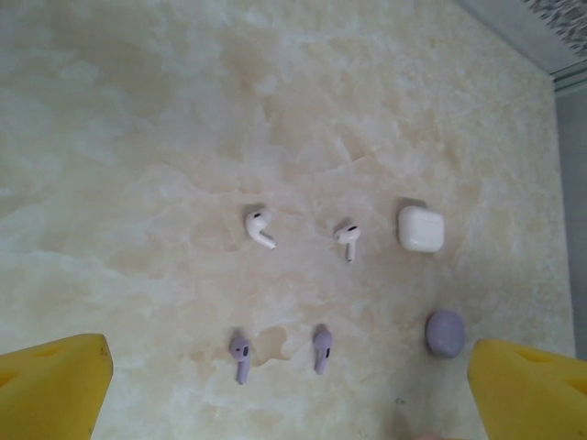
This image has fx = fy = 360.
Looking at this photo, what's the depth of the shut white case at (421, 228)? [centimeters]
35.5 centimeters
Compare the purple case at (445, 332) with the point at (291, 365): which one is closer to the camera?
the point at (291, 365)
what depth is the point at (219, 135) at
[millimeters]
264 millimeters
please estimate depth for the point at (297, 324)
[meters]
0.285 meters
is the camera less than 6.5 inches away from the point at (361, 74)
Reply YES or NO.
NO
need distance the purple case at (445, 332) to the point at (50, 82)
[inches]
15.2 inches
